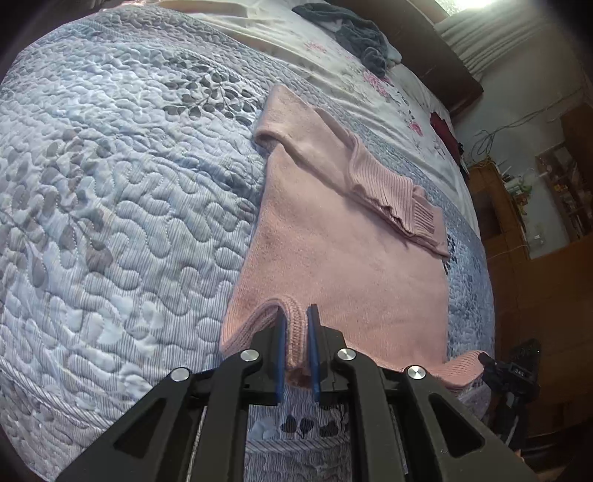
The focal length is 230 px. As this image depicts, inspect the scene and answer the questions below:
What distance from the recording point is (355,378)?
0.213 feet

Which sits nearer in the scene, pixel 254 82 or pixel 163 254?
pixel 163 254

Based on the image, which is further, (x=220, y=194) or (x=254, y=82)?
(x=254, y=82)

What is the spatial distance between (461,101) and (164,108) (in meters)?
2.067

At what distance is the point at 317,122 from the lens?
351 mm

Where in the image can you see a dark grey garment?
[355, 33]

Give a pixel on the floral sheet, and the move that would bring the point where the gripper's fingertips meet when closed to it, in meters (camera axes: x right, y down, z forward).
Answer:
[370,85], offset (0.285, -0.669, 0.533)

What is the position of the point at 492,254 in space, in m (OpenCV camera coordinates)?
(1.641, 0.019, 1.383)

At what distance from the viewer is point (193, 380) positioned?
0.064 m

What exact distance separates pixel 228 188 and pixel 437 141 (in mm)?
1163

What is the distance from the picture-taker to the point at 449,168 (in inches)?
32.88

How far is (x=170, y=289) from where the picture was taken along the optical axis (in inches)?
6.25

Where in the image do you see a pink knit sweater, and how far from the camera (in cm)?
[333, 237], 28.6 cm

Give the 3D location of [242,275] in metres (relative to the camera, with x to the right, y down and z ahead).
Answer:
(-0.048, 0.021, 0.198)

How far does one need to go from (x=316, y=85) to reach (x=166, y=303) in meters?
0.553

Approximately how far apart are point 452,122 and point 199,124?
226.7 centimetres

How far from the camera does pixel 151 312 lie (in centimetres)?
14.3

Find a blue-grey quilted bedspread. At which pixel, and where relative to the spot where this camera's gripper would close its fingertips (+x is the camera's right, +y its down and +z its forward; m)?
(111, 185), offset (-0.161, -0.093, 0.012)

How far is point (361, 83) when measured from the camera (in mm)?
626

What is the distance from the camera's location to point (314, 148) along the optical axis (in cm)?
32.9

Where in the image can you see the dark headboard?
(437, 55)
